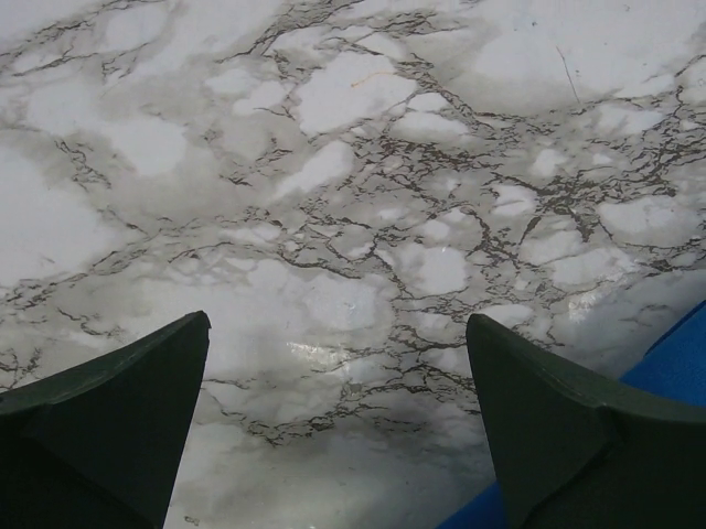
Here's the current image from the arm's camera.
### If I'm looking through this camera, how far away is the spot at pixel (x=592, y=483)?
It's roughly 2.8 inches from the lens.

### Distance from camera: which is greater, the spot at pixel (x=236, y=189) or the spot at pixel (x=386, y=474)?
The spot at pixel (x=236, y=189) is more distant.

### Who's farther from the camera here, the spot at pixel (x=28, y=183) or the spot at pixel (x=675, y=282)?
Farther: the spot at pixel (x=28, y=183)

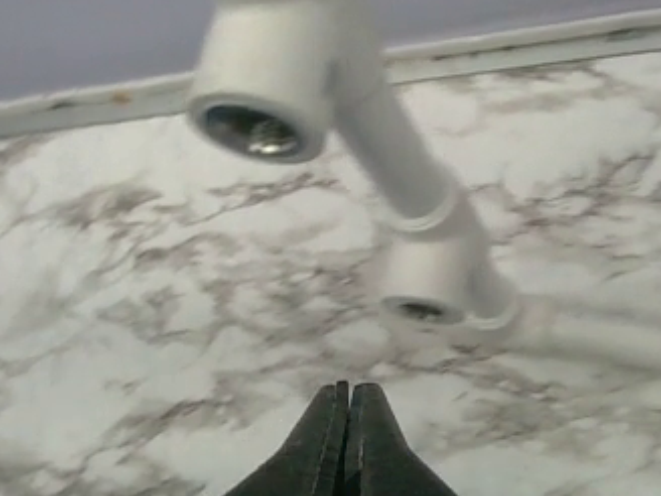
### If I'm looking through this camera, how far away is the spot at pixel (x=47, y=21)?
It's roughly 24.7 inches from the lens.

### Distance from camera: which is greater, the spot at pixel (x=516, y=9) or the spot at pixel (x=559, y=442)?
The spot at pixel (x=516, y=9) is more distant.

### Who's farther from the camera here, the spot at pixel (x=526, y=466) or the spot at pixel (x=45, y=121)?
Farther: the spot at pixel (x=45, y=121)

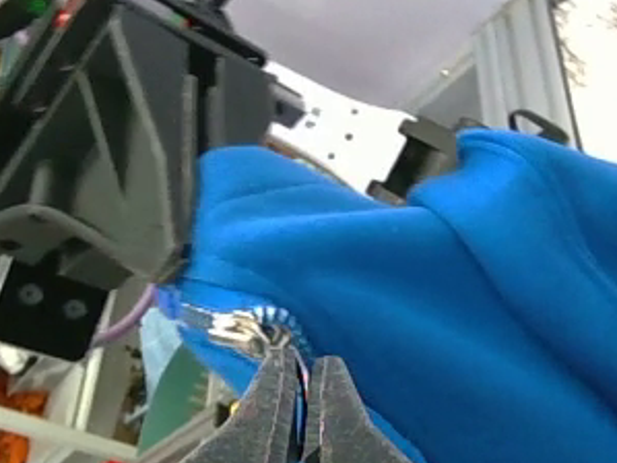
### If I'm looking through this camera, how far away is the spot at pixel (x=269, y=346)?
It's roughly 6.5 inches from the lens.

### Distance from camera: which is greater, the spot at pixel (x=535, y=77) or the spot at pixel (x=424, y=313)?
The spot at pixel (x=535, y=77) is more distant.

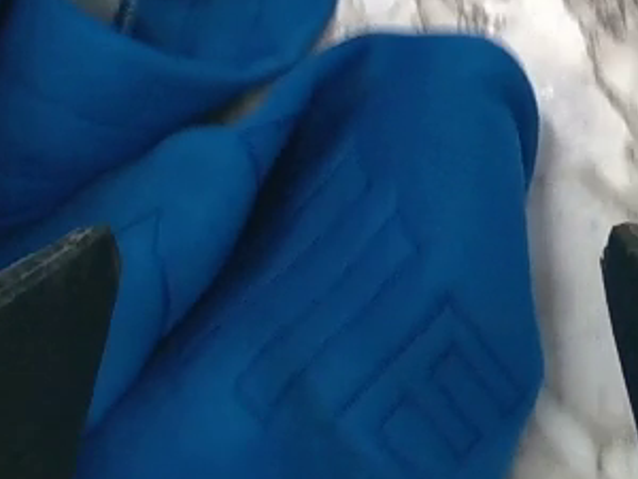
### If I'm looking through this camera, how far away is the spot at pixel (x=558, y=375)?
It's roughly 8.8 inches from the lens.

